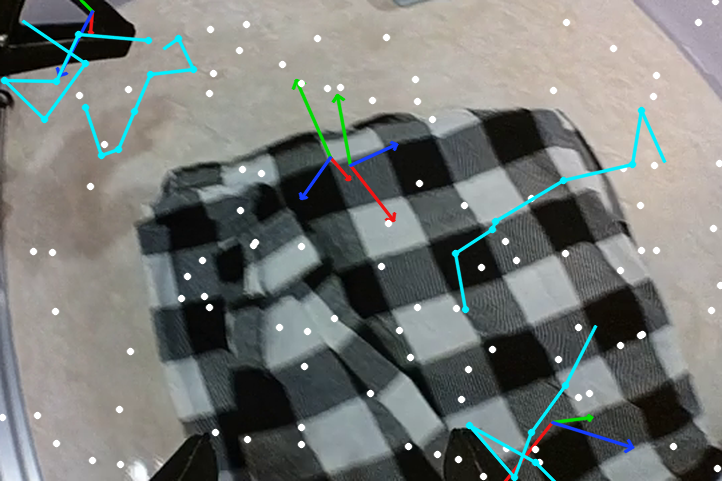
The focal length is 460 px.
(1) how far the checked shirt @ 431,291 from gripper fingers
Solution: 20.5cm
